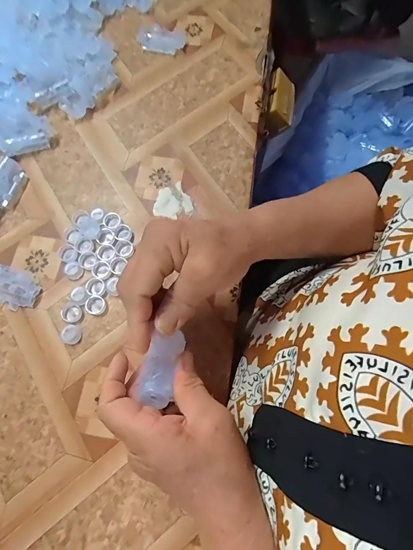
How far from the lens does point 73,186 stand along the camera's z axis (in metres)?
0.399

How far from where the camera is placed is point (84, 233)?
1.210 ft

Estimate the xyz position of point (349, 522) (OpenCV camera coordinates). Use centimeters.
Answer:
(7.0, 12.0, 15.3)

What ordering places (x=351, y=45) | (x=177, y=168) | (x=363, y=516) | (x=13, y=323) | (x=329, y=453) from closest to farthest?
(x=363, y=516) → (x=329, y=453) → (x=13, y=323) → (x=177, y=168) → (x=351, y=45)

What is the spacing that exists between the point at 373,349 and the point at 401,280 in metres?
0.042

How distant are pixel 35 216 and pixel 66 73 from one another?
208 mm

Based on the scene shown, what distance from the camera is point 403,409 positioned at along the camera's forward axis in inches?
6.00

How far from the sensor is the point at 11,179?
389 mm

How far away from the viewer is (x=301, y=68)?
903 millimetres

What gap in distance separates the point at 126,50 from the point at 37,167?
0.226m

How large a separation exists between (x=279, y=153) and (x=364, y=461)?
851 mm

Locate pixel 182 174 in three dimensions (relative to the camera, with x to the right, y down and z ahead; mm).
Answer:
(-30, -126, 396)

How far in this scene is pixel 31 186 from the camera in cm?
39.9

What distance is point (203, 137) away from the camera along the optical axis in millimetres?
414

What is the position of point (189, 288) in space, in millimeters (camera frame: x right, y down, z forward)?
(-12, 10, 229)

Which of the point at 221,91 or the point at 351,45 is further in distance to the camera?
the point at 351,45

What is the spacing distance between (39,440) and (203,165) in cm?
35.2

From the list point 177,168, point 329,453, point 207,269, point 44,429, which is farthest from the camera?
point 177,168

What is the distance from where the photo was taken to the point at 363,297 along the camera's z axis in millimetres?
194

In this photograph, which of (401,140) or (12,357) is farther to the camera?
(401,140)

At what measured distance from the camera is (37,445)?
30.6 centimetres

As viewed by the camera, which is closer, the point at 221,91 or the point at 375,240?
the point at 375,240

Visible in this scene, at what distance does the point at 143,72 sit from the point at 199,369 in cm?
41.8
